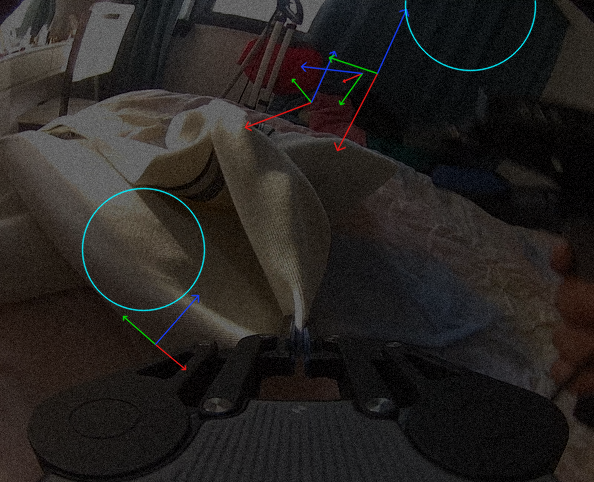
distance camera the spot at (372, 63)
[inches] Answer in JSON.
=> {"result_in": 48.5}
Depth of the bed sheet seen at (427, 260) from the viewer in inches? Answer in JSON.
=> {"result_in": 15.3}
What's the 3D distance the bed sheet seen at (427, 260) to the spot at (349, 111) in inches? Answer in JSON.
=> {"result_in": 45.2}
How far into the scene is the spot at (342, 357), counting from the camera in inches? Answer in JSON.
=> {"result_in": 3.4}
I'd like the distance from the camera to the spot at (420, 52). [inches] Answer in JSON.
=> {"result_in": 45.9}
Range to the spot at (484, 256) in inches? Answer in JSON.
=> {"result_in": 21.2}
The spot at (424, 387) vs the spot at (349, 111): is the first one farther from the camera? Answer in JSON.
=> {"result": false}
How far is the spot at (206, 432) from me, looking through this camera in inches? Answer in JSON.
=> {"result_in": 2.0}
